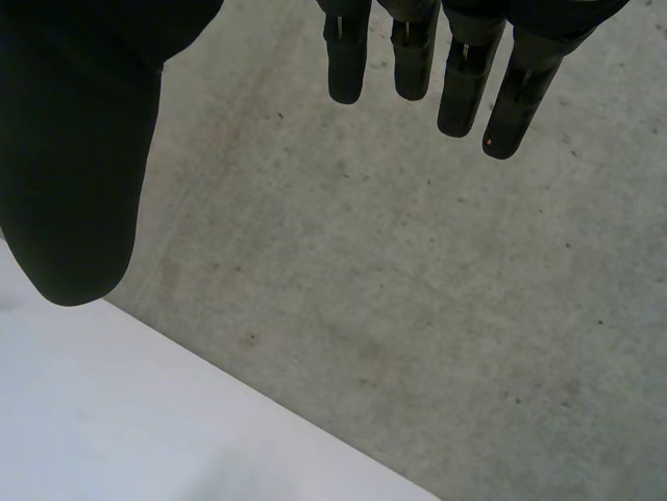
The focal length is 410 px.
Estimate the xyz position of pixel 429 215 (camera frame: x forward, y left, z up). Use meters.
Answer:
(0.660, -0.161, 0.051)

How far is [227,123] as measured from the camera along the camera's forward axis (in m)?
0.683

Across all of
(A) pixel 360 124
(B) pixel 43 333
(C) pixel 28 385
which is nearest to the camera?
(C) pixel 28 385

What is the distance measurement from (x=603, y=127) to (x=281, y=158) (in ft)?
1.655

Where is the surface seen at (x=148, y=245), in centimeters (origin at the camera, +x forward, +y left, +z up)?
(70.9, 31.4, 0.2)

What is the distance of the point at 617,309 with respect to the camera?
2.100 ft

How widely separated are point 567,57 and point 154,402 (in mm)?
777

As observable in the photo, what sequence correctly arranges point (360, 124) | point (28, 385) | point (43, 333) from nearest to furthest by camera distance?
point (28, 385)
point (43, 333)
point (360, 124)

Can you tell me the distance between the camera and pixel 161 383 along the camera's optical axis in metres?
0.580

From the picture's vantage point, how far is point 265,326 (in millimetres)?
698

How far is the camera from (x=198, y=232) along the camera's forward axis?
0.699m

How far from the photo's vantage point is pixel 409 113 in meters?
0.654

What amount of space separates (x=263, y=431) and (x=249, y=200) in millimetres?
360

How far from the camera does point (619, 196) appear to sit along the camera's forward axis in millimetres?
629

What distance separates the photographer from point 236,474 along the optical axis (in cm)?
49.1

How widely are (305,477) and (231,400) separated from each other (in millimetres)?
163

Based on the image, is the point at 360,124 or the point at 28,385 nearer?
the point at 28,385

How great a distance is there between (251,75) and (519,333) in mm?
605

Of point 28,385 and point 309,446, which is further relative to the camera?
point 309,446

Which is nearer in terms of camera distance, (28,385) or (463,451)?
(28,385)

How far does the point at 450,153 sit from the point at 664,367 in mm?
474

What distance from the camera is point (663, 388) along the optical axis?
0.641 m

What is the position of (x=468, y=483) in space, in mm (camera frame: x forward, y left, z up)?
(681, -232, -396)
